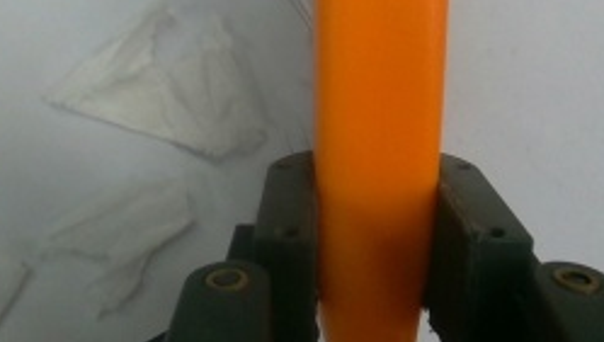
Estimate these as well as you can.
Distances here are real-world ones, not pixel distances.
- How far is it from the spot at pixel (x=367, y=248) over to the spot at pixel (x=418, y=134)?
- 2.1 centimetres
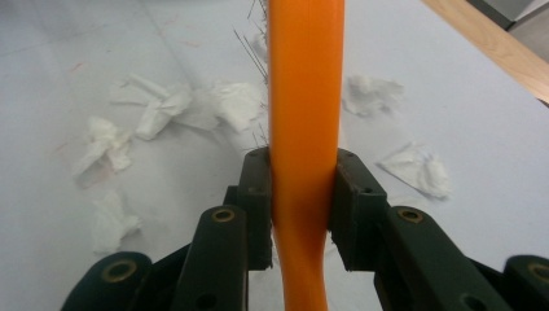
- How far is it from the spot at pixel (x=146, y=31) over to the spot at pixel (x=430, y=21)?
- 31.4 centimetres
